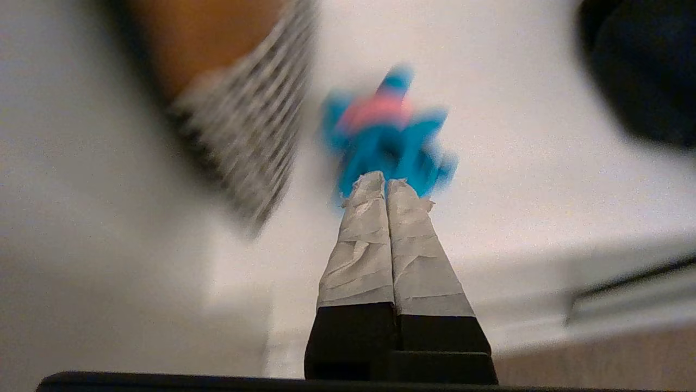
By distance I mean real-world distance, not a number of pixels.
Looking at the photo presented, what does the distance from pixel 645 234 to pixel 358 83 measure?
1.431ft

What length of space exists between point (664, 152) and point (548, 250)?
0.265 m

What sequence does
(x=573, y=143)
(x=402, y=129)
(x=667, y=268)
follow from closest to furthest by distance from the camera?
(x=402, y=129) → (x=573, y=143) → (x=667, y=268)

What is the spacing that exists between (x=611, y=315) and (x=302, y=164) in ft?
2.367

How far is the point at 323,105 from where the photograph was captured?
51.9 cm

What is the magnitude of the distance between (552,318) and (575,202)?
51.2 centimetres

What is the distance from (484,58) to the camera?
0.587 meters

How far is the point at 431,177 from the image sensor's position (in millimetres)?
386

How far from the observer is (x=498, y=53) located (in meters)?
0.595

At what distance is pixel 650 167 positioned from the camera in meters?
0.493

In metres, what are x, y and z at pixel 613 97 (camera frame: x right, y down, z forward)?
(0.407, -0.158, 0.538)

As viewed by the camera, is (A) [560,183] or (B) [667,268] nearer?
(A) [560,183]

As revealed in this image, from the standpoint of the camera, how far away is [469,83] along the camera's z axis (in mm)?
557

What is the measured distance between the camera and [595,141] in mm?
510

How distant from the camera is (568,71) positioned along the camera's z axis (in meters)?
0.580

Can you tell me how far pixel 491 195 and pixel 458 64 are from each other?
0.247 metres

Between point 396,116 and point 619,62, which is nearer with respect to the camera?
point 396,116

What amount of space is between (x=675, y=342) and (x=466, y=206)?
0.897 m

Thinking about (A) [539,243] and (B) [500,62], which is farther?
(B) [500,62]

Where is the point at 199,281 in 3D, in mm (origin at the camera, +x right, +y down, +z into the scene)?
(-149, 82, 353)

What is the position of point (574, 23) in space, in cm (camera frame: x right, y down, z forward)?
(41.4, -32.3, 64.2)

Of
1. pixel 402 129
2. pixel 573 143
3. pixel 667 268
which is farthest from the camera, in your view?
pixel 667 268

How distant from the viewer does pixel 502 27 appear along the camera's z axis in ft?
2.065
